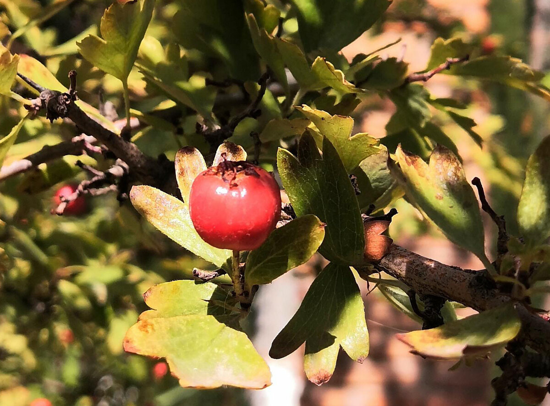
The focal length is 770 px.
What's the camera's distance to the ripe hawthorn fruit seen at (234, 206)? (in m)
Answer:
0.098 meters.
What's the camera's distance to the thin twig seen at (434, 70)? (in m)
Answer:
0.136 meters.
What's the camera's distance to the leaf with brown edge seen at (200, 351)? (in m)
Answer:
0.099 meters.
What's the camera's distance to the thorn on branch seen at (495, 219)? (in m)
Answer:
0.104 meters.
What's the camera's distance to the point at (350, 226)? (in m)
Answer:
0.107 meters.
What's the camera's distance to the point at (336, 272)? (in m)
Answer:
0.109 meters.
